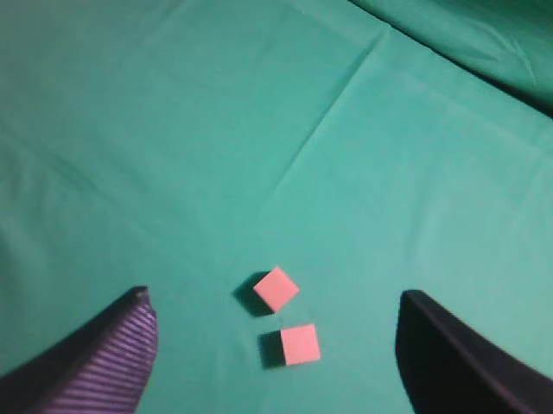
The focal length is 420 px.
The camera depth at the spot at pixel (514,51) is 48.3 cm.
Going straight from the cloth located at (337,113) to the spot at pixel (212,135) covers 14.2 cm.
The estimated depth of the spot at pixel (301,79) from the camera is 48.9 cm.
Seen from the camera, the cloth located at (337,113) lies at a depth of 47.9 cm.
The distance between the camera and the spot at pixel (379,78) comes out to 49.7 cm.
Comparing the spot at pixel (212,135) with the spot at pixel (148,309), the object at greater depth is the spot at pixel (212,135).
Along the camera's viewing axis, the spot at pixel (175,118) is 46.5 cm out.
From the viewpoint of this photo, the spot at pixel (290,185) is 44.6 cm away.
